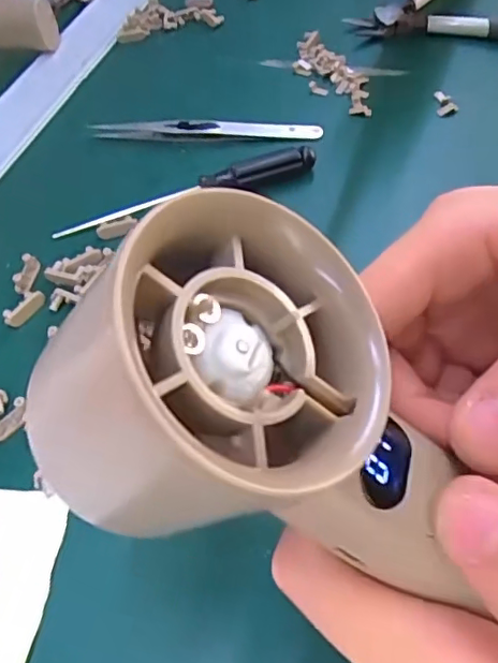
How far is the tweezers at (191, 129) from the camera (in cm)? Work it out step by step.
Edge pixels: (89, 129), (323, 131)
Actual size across the line of sight ~ 12.9 cm
Apparent size = sqrt((323 - 89)**2 + (131 - 129)**2) = 234 px
Focal length ~ 600 px
Distance = focal length * actual size / apparent size = 600 * 12.9 / 234 = 33.1 cm
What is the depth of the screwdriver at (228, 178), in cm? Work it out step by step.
Edge pixels: (52, 236), (314, 156)
Actual size across the line of sight ~ 13.6 cm
Apparent size = sqrt((314 - 52)**2 + (236 - 156)**2) = 274 px
Distance = focal length * actual size / apparent size = 600 * 13.6 / 274 = 29.8 cm
